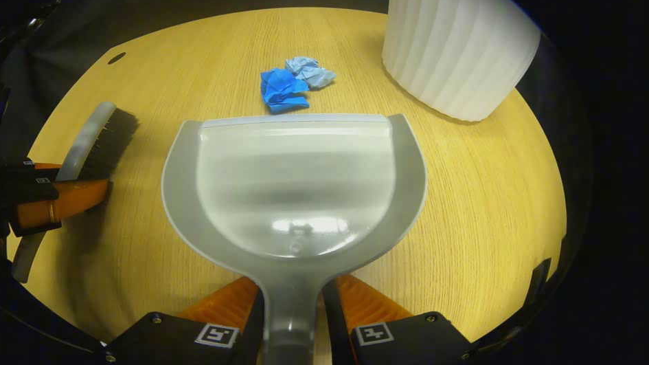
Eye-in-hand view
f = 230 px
Give an estimate of the distance between the point at column 320, row 56 and the point at column 408, row 256. Give it in millimetres. No need to be exact.
286 millimetres

Could you estimate how far the point at column 320, row 56 is from the camera, in millimetres? No need to be exact.
253 millimetres

From the camera's point of view, is the point at column 367, row 129 more than 83 millimetres away?
yes

Report the depth value at the point at column 137, row 278. Give it in millimetres. No need to be exact.
123 millimetres

